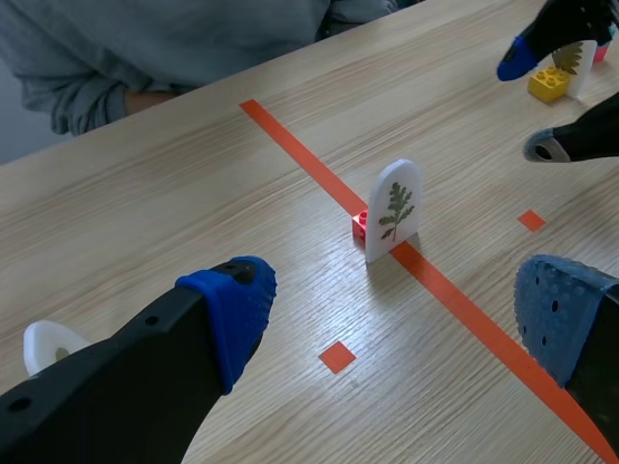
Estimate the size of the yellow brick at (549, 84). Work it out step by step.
Real span ~ 3.6 cm
Edge pixels: (543, 70), (556, 99)
Apparent span = sqrt((556 - 543)**2 + (99 - 70)**2) = 32 px
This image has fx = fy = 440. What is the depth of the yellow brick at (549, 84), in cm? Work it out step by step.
Distance = focal length * real span / apparent span = 440 * 3.6 / 32 = 49.5 cm
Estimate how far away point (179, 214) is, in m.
0.412
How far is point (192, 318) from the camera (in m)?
0.091
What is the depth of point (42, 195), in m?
0.430
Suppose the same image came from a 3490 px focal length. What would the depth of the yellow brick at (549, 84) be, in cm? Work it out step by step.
Distance = focal length * real span / apparent span = 3490 * 3.6 / 32 = 392.6 cm
